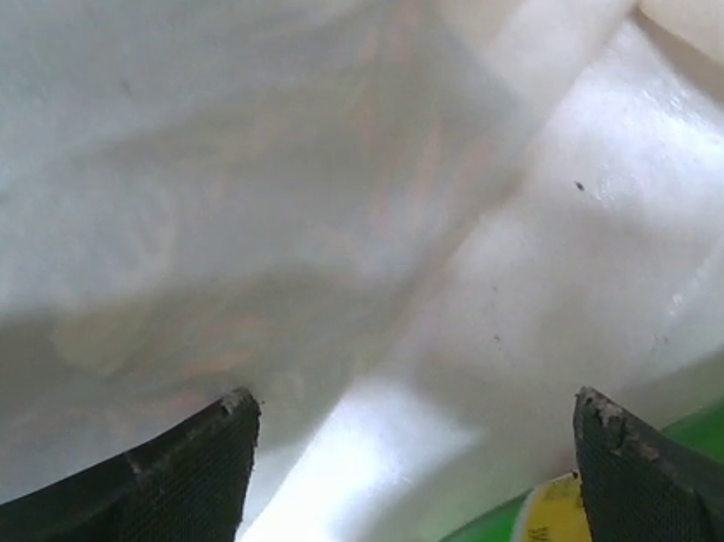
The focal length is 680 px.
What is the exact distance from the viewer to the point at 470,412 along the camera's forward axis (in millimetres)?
178

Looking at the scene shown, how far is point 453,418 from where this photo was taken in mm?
179

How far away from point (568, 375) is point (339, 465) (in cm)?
6.9

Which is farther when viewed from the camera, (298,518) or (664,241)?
(298,518)

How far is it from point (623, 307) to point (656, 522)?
0.270ft

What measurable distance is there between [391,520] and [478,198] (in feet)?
0.306

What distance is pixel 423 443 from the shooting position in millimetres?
182

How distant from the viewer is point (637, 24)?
0.156 m

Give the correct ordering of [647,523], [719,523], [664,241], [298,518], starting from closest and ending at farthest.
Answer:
1. [719,523]
2. [647,523]
3. [664,241]
4. [298,518]

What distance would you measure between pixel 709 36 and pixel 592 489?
0.349ft

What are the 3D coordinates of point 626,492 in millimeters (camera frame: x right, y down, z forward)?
(43, 36, 105)

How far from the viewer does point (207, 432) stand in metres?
0.118

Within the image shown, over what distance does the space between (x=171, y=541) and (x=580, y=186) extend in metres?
0.121

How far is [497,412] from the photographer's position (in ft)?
0.579

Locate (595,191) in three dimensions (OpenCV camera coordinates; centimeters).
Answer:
(5.8, -1.9, 16.4)

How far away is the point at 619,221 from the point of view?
0.163 m

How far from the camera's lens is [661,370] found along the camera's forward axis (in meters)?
0.165

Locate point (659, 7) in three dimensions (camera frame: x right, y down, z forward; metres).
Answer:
(0.069, -0.061, 0.154)

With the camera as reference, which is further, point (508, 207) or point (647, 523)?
point (508, 207)

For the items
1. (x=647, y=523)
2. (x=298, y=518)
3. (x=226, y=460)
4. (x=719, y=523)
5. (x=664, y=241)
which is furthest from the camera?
(x=298, y=518)

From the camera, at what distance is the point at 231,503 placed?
0.129 meters

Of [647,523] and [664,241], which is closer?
[647,523]

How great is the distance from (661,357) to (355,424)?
8.3 centimetres
